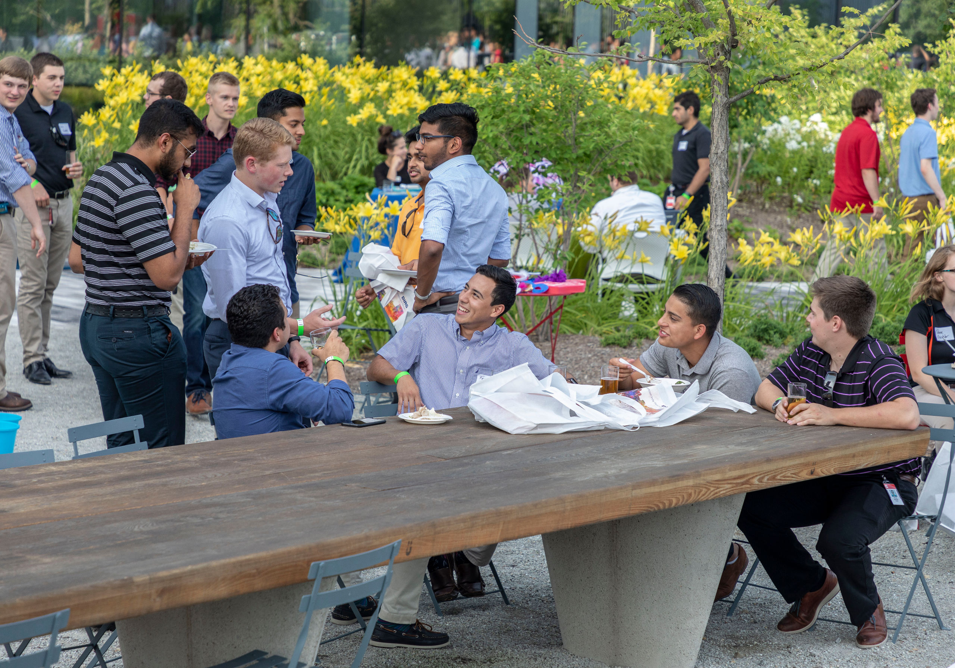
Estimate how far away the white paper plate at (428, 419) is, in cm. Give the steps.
Edge pixels: (397, 416), (452, 418)
Physical span across the view ≈ 19.1 cm
Span in the image = sqrt((452 - 397)^2 + (418 - 416)^2) = 55 px
Focal length ≈ 1960 px
Depth = focal length * physical span / span in the image = 1960 * 19.1 / 55 = 680.7 cm
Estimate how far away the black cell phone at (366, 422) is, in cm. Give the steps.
Edge pixels: (342, 425), (384, 419)
Physical span across the view ≈ 14.5 cm
Span in the image = sqrt((384 - 342)^2 + (425 - 419)^2) = 42 px
Depth = focal length * physical span / span in the image = 1960 * 14.5 / 42 = 676.7 cm
